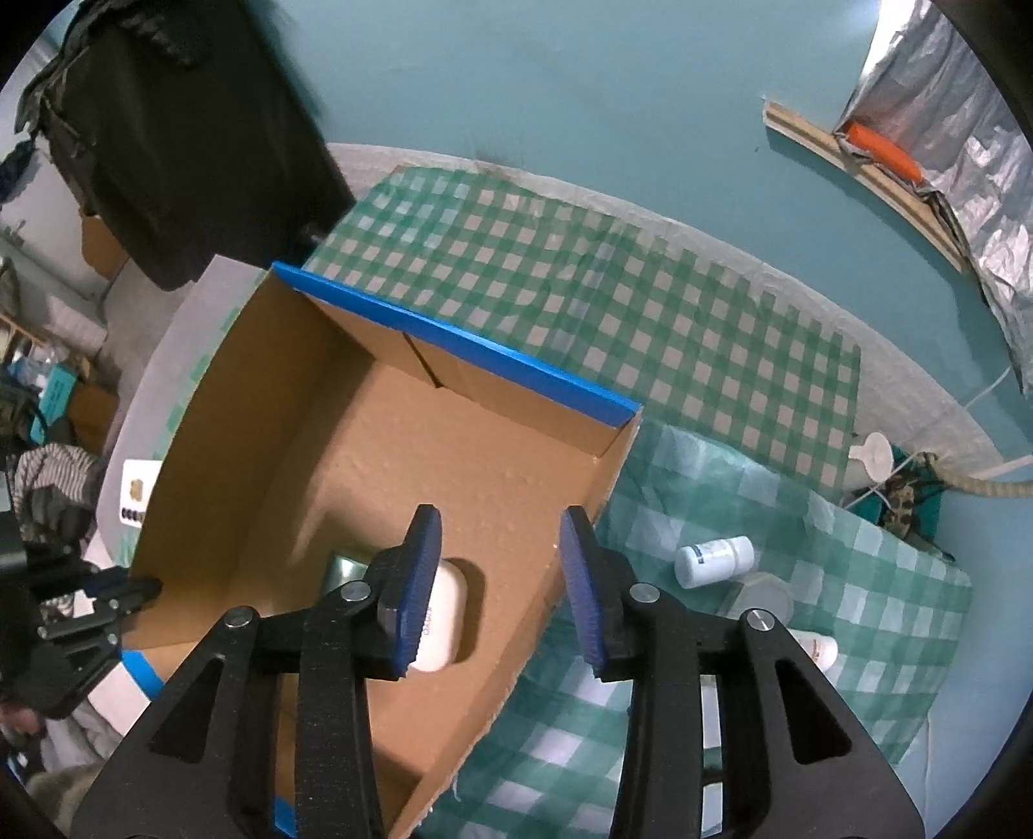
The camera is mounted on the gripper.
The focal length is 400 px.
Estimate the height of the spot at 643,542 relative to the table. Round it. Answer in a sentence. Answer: Its height is 36 centimetres.
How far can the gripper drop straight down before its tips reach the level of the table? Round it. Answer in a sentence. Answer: The drop is 49 centimetres.
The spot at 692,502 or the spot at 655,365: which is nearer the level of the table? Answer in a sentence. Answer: It's the spot at 655,365.
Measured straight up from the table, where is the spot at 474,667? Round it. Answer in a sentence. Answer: Its height is 37 centimetres.
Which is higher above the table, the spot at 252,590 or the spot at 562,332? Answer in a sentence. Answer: It's the spot at 252,590.
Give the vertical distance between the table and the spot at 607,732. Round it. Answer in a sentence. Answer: It's 37 centimetres up.
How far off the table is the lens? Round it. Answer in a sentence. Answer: It's 62 centimetres up.
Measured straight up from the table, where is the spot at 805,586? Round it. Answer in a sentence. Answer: Its height is 36 centimetres.
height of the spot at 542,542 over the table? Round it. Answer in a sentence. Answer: It's 37 centimetres up.
